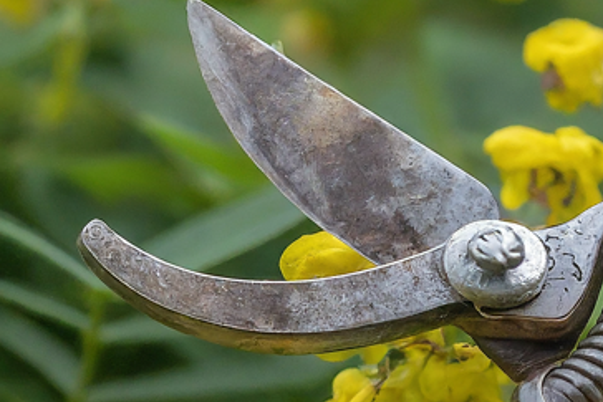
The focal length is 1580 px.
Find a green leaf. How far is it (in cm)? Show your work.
Pixel: (212, 379)
Endpoints: (88, 394), (325, 364)
Span in the image = √((325 − 88)² + (394 − 364)²) = 239 px
Physical span ≈ 4.9 cm
Depth = focal length × physical span ÷ span in the image = 1580 × 4.9 ÷ 239 = 32.4 cm
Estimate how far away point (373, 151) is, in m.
0.29
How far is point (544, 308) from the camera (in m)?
0.27
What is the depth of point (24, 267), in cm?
32.4
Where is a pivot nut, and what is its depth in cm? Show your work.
Pixel: (496, 263)
Endpoints: (444, 255), (547, 270)
Span in the image = √((547 − 444)² + (270 − 255)²) = 104 px
Physical span ≈ 1.8 cm
Depth = focal length × physical span ÷ span in the image = 1580 × 1.8 ÷ 104 = 27.3 cm
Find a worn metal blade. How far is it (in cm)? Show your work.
Pixel: (277, 300)
Endpoints: (91, 270), (466, 313)
Span in the image = √((466 − 91)² + (313 − 270)²) = 377 px
Physical span ≈ 6.3 cm
Depth = focal length × physical span ÷ span in the image = 1580 × 6.3 ÷ 377 = 26.4 cm
